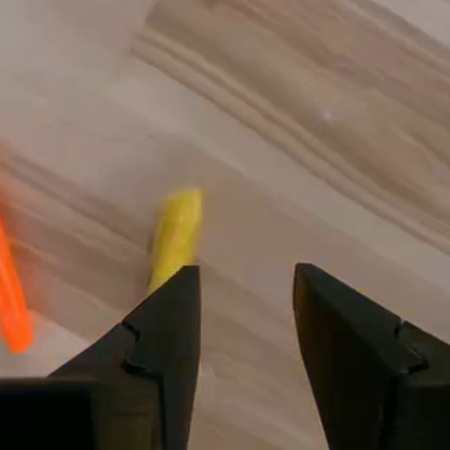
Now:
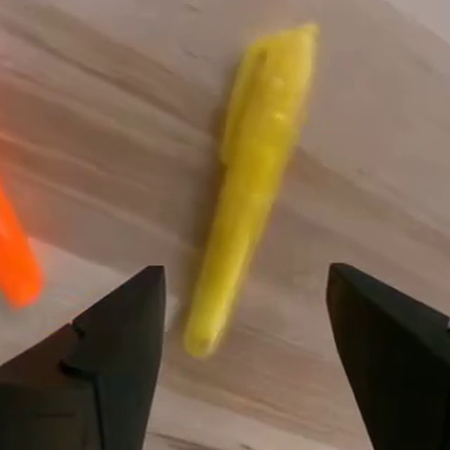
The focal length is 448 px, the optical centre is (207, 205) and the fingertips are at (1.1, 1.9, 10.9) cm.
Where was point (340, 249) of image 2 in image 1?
[237, 333]
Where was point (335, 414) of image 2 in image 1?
out of view
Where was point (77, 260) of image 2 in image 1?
[57, 327]
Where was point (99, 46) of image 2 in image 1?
[87, 198]
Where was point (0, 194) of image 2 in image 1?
[16, 280]
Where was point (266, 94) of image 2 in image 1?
[174, 225]
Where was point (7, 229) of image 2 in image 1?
[17, 304]
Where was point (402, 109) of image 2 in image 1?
[267, 238]
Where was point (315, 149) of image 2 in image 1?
[213, 263]
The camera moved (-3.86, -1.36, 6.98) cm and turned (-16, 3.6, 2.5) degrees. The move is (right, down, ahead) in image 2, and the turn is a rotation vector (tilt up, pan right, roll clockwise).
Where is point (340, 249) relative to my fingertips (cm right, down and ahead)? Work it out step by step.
Same point in image 1: (237, 333)
Lens distortion: small
With the camera's turn undone = (237, 333) rotated by (16, -3.6, -2.5) degrees = (211, 204)
Shift in x = 211 - 340 = -129 px
Pixels from centre = 211 - 207 = 4 px
Depth = (focal length · move right - pixels from centre · move ahead) / shift = (448 · (-3.86) - 4 · 6.98) / (-129) = (-1729.28 - 27.92) / (-129) = -1757.2 / (-129) = 13.6 cm
Right of the camera = (x - centre x) · depth / focal length = (340 - 207) · 13.6 / 448 = 4.0 cm
Down from the camera = (y - centre y) · depth / focal length = (249 - 205) · 13.6 / 448 = 1.3 cm
From the fingertips = (right, down, depth) - fingertips = (4.0, 1.3, 13.6) - (1.1, 1.9, 10.9) = (2.9, -0.6, 2.7) cm
If I closed now, would that point be between the fingertips? no
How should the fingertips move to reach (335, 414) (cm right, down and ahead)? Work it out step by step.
Same point in image 1: out of view, so can't triangulate
Depth by eye ≈ 16.5 cm
Right of the camera = (x - centre x) · depth / focal length = (335 - 207) · 16.5 / 448 = 4.7 cm
Down from the camera = (y - centre y) · depth / focal length = (414 - 205) · 16.5 / 448 = 7.7 cm
From the fingertips = (right, down, depth) - fingertips = (4.7, 7.7, 16.5) - (1.1, 1.9, 10.9) = (3.6, 5.8, 5.6) cm
If I closed now, would that point be between the fingertips? no
